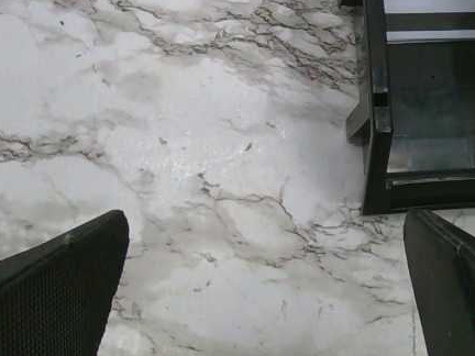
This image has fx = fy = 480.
[request] You're trying to reach the black strip seen at column 441, row 20. Move left or right?
[reply] right
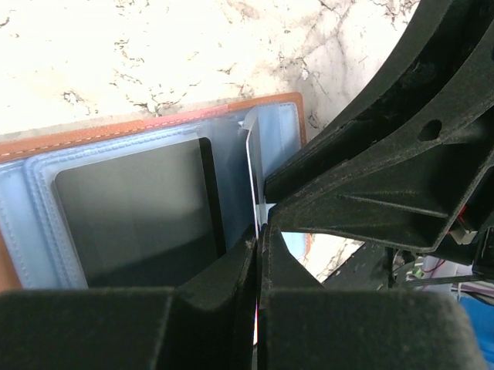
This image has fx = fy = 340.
[request] You're trying to reach the dark grey card. Move left or right?
[reply] left
